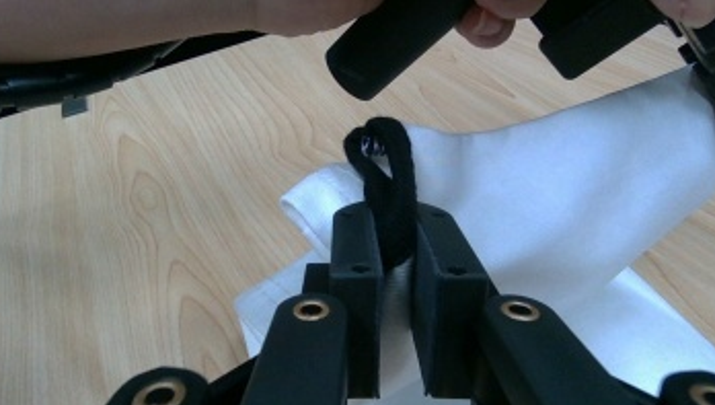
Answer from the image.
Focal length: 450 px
Could you work out the distance between point (87, 19) and point (239, 325)? Use centimeters. Leave out the unit.
=> 16.9
Could you work out the distance between point (144, 280) and point (148, 15)? Use centimeters. Leave out the unit.
=> 19.5
Could you work out the distance between point (48, 9) and point (459, 383)? Use centimeters. Leave out the unit.
=> 10.6
